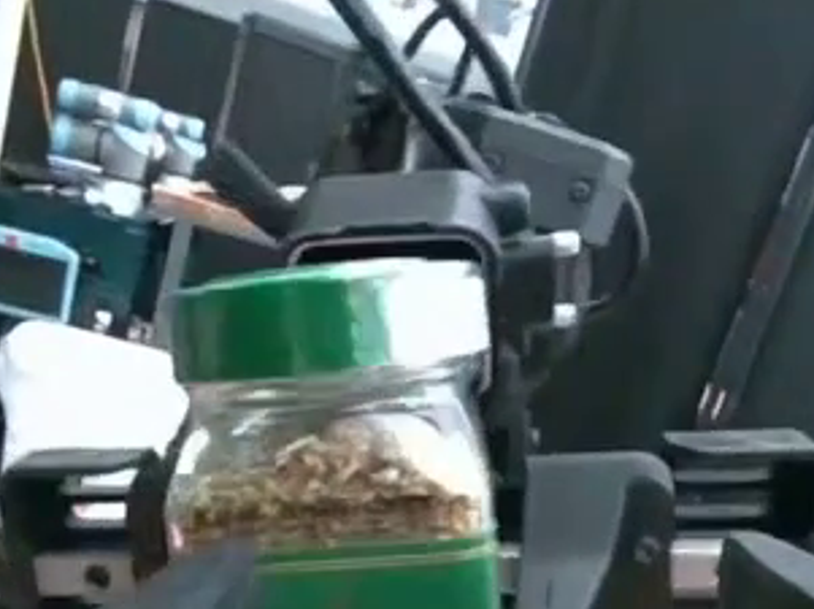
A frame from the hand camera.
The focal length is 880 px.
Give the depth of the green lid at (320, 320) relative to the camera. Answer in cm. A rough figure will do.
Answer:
11
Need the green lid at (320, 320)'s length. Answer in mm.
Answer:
42
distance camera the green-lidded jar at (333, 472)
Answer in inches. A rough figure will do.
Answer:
4
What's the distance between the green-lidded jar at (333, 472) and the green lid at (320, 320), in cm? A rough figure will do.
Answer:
2
